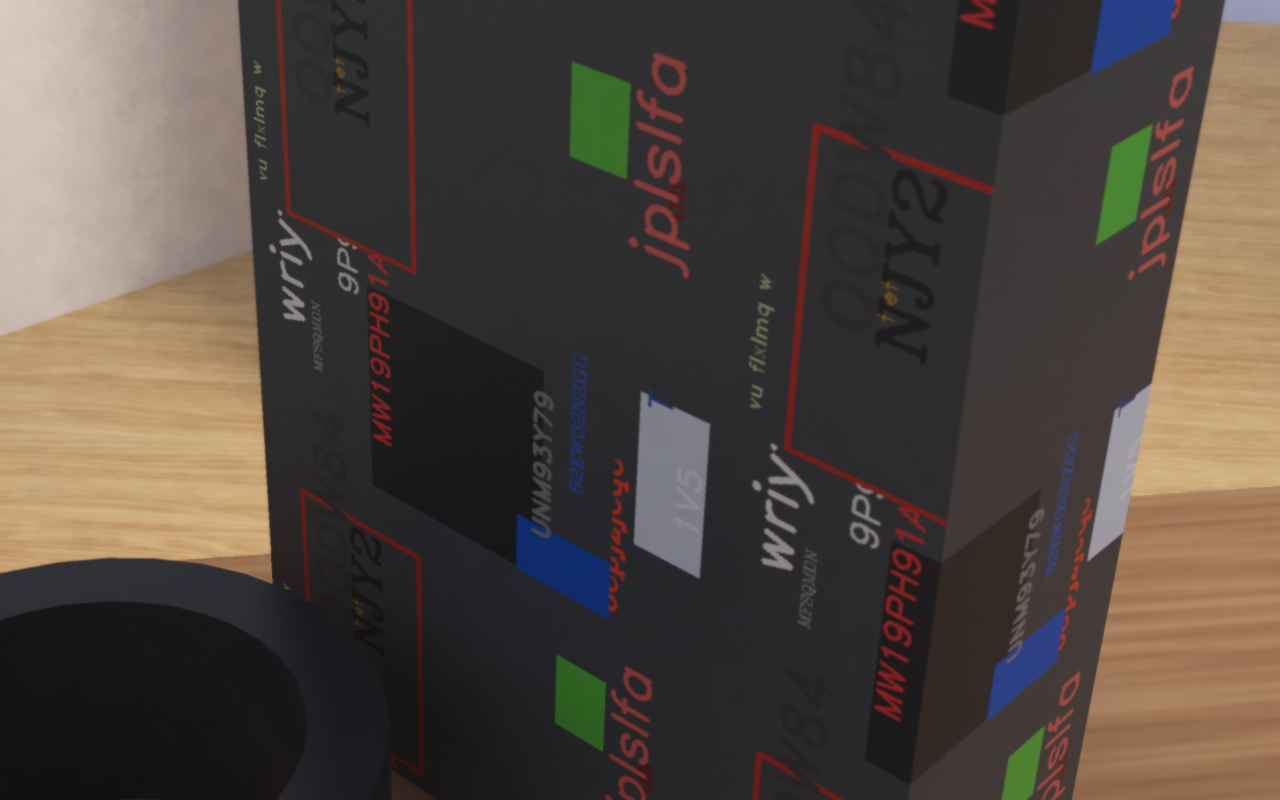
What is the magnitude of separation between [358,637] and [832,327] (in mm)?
151

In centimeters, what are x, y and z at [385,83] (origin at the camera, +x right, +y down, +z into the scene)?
(-4.2, -5.2, 34.8)

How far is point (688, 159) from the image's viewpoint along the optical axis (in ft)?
1.015

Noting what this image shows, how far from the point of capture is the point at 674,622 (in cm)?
35.1

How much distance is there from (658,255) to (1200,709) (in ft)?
0.649

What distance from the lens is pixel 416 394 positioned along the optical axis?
37.4 cm

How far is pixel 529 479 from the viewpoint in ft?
1.187

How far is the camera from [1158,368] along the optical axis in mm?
3533

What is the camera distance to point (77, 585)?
39.6cm

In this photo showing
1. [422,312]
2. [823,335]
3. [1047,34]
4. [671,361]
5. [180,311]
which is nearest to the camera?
[1047,34]

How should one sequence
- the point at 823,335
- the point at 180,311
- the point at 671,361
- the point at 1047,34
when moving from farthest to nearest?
the point at 180,311, the point at 671,361, the point at 823,335, the point at 1047,34

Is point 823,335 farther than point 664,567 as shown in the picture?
No

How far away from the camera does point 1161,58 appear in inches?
11.83

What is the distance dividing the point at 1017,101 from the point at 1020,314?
0.036 metres

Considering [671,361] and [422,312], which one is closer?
[671,361]

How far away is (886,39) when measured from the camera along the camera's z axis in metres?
0.278

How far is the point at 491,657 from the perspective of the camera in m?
0.389

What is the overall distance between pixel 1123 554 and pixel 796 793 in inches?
7.16

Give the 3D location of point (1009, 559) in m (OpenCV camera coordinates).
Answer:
(0.056, 0.024, 0.325)

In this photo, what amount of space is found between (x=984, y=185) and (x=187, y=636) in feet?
0.618

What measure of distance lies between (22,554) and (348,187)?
2.725 metres

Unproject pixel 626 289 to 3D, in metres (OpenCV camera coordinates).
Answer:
(-0.002, -0.017, 0.328)
